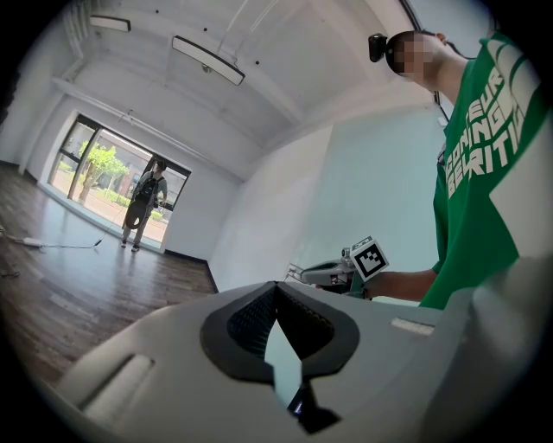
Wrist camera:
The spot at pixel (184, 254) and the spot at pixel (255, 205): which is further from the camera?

The spot at pixel (184, 254).

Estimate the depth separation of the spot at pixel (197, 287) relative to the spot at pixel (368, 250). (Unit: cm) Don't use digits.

One hundred forty-six centimetres.

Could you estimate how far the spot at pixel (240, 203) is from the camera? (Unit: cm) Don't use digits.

Two hundred forty-three centimetres.

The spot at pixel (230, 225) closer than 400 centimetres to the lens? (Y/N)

Y.

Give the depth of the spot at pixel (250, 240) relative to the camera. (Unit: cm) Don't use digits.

One hundred sixty centimetres.

